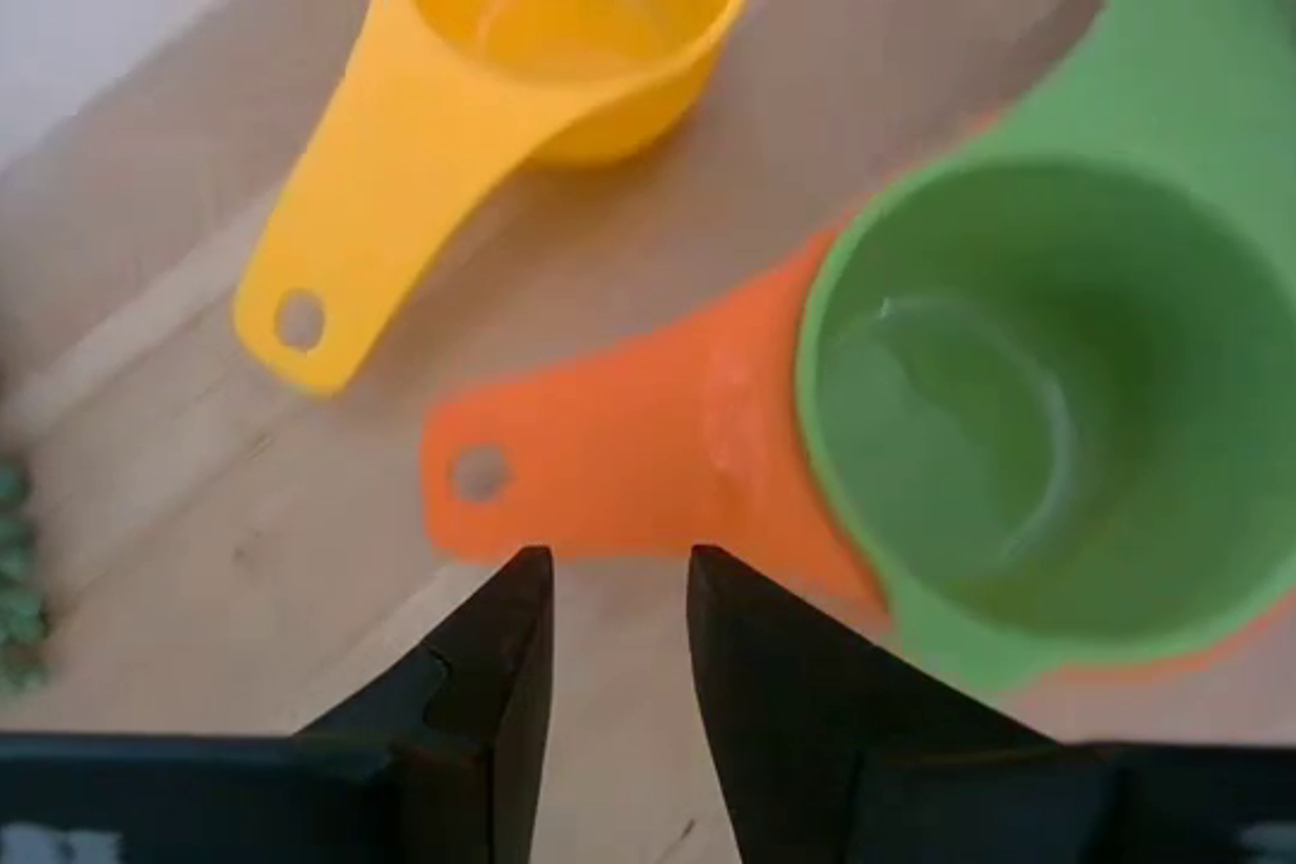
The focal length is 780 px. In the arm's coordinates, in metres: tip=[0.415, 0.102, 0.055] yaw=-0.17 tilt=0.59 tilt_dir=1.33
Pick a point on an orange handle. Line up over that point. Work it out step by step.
Orange handle: pixel (586, 457)
Going straight down, the gripper lands at: (581, 593)
Gap right in the picture ~ -0.003 m
Gap up in the picture ~ 0.019 m
Picture right, in the arm's axes = (cos(yaw), sin(yaw)) = (cos(-0.17), sin(-0.17)) = (0.986, -0.169)
Picture up, in the arm's axes = (-sin(yaw), cos(yaw)) = (0.169, 0.986)
Move = gap right * picture right + gap up * picture up = -0.003 * (0.986, -0.169) + 0.019 * (0.169, 0.986) = (0.000, 0.019) m
Goal = tip + move = (0.415, 0.102) + (0.000, 0.019) = (0.415, 0.121) m
Distance to move = sqrt(0.000**2 + 0.019**2) = 0.019 m
Lined up before moving (within 0.02 m)? 0.019 < 0.02, so yes
